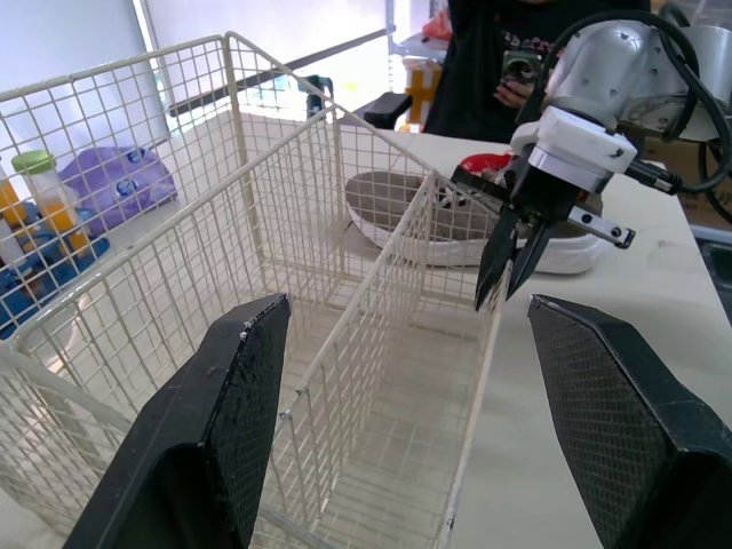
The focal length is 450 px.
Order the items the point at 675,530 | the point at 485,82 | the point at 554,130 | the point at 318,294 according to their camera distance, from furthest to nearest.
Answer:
the point at 485,82 → the point at 318,294 → the point at 554,130 → the point at 675,530

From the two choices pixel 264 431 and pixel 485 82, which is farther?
pixel 485 82

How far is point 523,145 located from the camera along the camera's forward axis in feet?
1.013

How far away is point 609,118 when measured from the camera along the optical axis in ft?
0.895

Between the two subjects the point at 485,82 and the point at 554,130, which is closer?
the point at 554,130

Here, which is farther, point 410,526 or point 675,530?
point 410,526

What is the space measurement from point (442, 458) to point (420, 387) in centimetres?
5.9

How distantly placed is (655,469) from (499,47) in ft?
3.463

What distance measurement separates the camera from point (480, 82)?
979 mm

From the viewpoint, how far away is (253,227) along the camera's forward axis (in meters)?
0.414

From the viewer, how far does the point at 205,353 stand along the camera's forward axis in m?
0.070

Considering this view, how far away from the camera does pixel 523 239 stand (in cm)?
30.3

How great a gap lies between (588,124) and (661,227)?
0.360 meters

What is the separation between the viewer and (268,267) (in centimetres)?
43.7

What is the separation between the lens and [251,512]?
0.073m

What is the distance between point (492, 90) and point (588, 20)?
0.770 m

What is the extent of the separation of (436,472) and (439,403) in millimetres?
55

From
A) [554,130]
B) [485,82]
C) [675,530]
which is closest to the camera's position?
[675,530]

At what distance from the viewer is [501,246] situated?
306 mm

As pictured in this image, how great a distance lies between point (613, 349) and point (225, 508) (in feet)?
0.206

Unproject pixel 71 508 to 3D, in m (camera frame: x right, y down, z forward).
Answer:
(-0.155, 0.123, 0.233)

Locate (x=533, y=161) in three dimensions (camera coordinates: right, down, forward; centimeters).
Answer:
(9.8, -6.6, 26.8)

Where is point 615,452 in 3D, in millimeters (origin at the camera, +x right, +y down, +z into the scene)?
(38, 27, 68)
